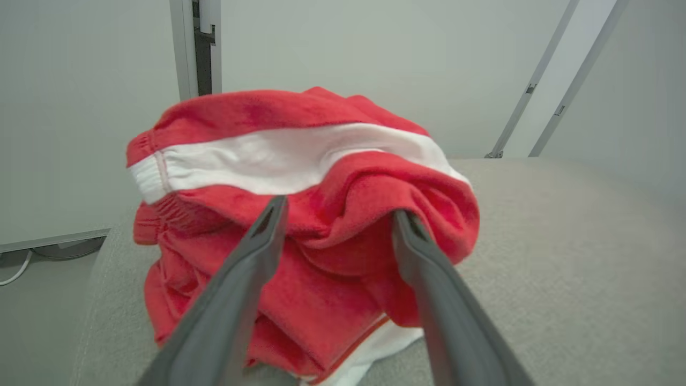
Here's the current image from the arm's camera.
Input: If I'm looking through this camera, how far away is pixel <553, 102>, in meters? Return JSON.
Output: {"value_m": 0.886}
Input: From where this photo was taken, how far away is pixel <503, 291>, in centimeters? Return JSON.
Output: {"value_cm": 23.1}
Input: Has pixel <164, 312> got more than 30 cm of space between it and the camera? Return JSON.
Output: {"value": false}
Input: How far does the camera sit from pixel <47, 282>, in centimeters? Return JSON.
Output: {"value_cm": 52.2}
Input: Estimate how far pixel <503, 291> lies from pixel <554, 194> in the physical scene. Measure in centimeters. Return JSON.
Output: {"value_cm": 29.8}
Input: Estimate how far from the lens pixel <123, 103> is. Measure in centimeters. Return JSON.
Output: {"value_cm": 46.2}
